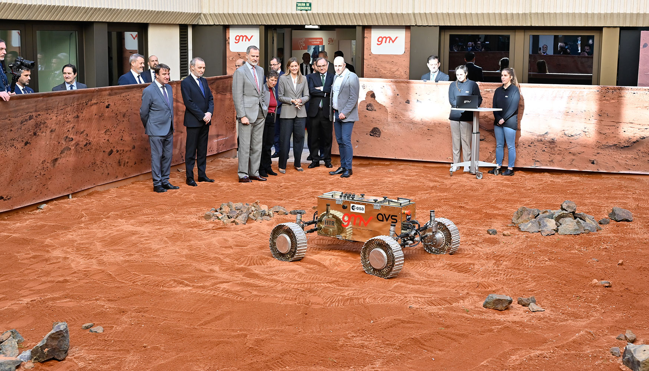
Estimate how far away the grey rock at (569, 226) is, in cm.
841.4
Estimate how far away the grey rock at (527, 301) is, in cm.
600.4
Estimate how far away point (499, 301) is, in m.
5.875
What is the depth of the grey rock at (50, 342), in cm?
489.8
